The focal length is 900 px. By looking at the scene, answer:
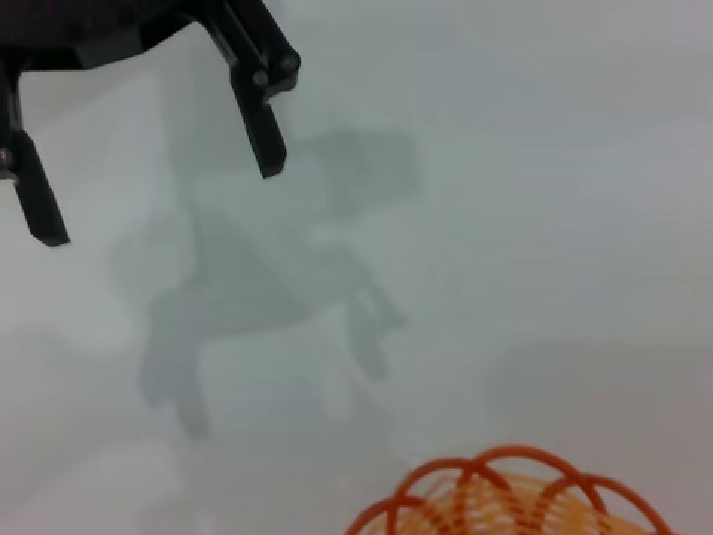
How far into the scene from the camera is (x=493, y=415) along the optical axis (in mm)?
353

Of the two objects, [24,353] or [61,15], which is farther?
[24,353]

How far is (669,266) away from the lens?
15.91 inches

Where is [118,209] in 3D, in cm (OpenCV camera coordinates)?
(-11.3, -2.8, 42.6)

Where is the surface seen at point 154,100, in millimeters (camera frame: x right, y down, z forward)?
(-108, -89, 479)

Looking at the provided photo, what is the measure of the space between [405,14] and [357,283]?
20.7 cm

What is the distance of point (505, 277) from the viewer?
0.40 metres

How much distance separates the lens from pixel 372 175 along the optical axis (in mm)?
441

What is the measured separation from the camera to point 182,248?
0.41 metres

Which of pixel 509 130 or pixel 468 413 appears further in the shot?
pixel 509 130

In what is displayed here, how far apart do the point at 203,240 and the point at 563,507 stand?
20.5 cm

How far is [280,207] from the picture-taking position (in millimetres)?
427

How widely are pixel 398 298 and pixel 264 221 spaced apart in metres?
0.08

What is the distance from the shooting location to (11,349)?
0.37 m

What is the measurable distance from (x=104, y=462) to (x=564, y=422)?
0.18 m

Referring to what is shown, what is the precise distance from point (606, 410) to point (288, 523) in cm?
13.1

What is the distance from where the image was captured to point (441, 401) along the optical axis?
0.36 metres

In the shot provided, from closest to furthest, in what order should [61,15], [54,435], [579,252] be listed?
[61,15] < [54,435] < [579,252]

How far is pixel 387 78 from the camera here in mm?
491

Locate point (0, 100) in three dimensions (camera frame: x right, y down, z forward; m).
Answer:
(-0.094, -0.044, 0.237)

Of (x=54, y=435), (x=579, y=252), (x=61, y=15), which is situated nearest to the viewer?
(x=61, y=15)

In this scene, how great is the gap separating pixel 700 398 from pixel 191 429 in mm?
198

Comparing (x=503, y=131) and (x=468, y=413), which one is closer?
(x=468, y=413)
